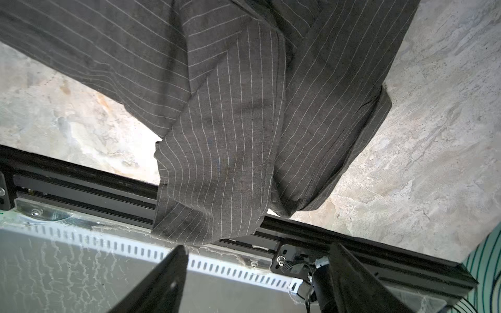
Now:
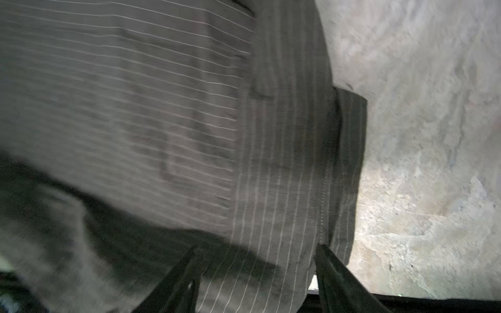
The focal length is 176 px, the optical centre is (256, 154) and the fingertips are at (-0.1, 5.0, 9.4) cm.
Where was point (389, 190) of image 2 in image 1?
[364, 172]
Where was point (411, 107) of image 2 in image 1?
[410, 123]
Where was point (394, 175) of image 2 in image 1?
[373, 164]
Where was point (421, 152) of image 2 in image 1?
[396, 155]
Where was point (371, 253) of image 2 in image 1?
[332, 206]
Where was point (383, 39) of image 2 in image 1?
[429, 59]
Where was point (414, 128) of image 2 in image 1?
[403, 138]
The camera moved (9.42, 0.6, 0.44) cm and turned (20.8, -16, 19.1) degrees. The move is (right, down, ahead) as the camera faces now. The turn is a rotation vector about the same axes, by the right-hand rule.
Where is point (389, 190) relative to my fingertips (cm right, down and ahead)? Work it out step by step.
Match in image 1: (364, 172)
Lens distortion: small
With the camera's turn undone = (364, 172) rotated by (-20.8, 16, -19.1) degrees = (474, 194)
Shift in x = 474 − 389 = 85 px
Pixels from centre = 474 − 256 = 218 px
Depth = (focal length × move right − pixels from centre × move ahead) ÷ shift = (176 × 9.42 − 218 × 0.44) ÷ 85 = (1657.92 − 95.92) ÷ 85 = 1562 ÷ 85 = 18.4 cm
Right of the camera ≈ 13.8 cm
Down from the camera ≈ 3.5 cm
From the fingertips = (right, down, depth) − fingertips = (13.8, 3.5, 18.4) − (-0.1, 5.0, 9.4) = (13.9, -1.5, 9.0) cm
If I closed now, would that point be between the fingertips? no
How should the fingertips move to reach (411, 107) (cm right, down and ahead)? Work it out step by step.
Match in image 1: (410, 123)
Lens distortion: small
With the camera's turn undone = (410, 123) rotated by (-20.8, 16, -19.1) degrees = (496, 115)
Shift in x = 496 − 411 = 85 px
Pixels from centre = 496 − 256 = 240 px
Depth = (focal length × move right − pixels from centre × move ahead) ÷ shift = (176 × 9.42 − 240 × 0.44) ÷ 85 = (1657.92 − 105.6) ÷ 85 = 1552.32 ÷ 85 = 18.3 cm
Right of the camera ≈ 16.1 cm
Down from the camera ≈ -4.6 cm
From the fingertips = (right, down, depth) − fingertips = (16.1, -4.6, 18.3) − (-0.1, 5.0, 9.4) = (16.2, -9.6, 8.9) cm
If I closed now, would that point be between the fingertips? no
